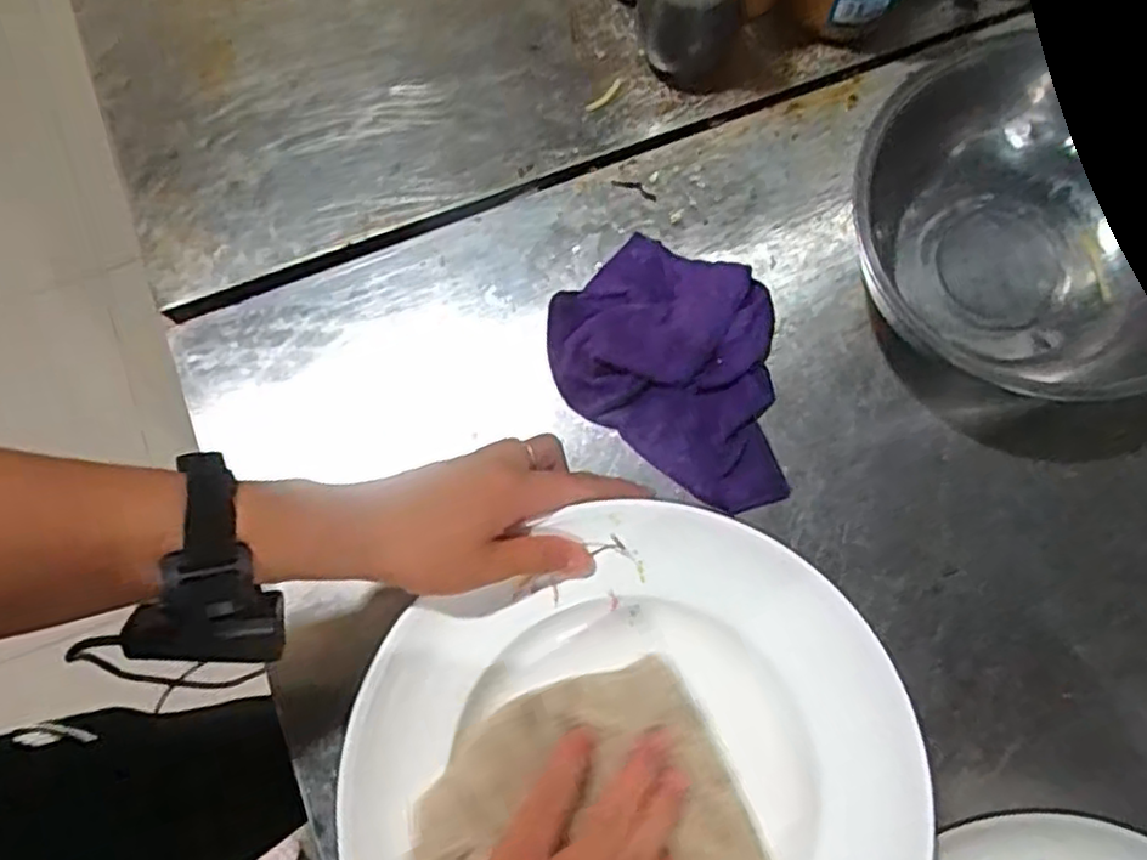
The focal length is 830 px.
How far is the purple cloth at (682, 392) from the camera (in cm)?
59.4
